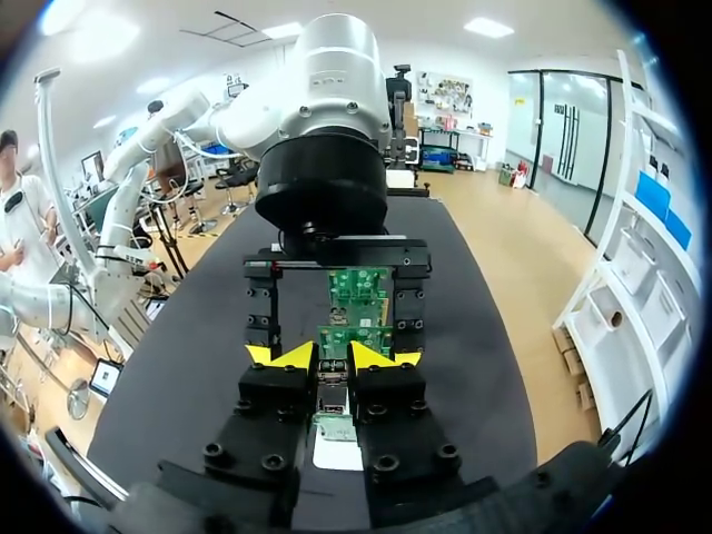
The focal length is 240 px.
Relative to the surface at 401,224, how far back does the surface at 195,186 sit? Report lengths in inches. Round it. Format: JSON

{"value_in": 62}

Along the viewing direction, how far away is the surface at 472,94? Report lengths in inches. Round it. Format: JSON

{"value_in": 113}

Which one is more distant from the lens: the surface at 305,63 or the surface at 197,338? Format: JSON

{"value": "surface at 197,338"}

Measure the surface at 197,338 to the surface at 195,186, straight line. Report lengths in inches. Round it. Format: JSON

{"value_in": 99}

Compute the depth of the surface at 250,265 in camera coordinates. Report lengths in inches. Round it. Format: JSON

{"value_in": 7}

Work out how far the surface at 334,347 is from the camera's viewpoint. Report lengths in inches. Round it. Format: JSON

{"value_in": 7}

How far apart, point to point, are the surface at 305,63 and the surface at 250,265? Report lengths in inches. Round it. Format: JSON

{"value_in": 7}

